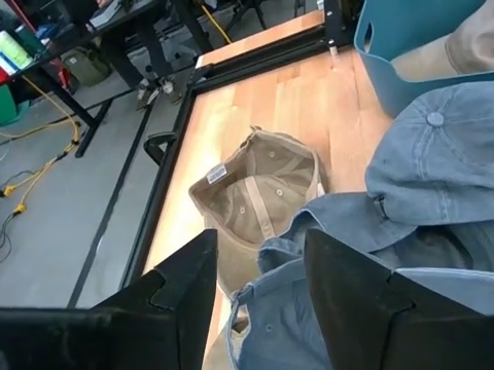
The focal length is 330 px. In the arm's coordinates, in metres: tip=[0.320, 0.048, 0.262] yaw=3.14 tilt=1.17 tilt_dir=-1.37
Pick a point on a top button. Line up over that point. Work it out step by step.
Top button: at (435, 118)
Where the gripper would land: below the picture
Offset right in the picture ≈ 0.140 m
Offset up in the picture ≈ 0.229 m
Picture right, in the arm's axes = (cos(yaw), sin(yaw)) = (cos(3.14), sin(3.14)) = (-1.000, 0.002)
Picture up, in the arm's axes = (-sin(yaw), cos(yaw)) = (-0.002, -1.000)
Move = offset right × picture right + offset up × picture up = 0.140 × (-1.000, 0.002) + 0.229 × (-0.002, -1.000) = (-0.140, -0.229) m
New position = tip + move = (0.320, 0.048) + (-0.140, -0.229) = (0.180, -0.181) m
Distance to move = √((-0.140)² + (-0.229)²) = 0.268 m
Lined up already (within 0.02 m)? 0.268 ≥ 0.02, so no
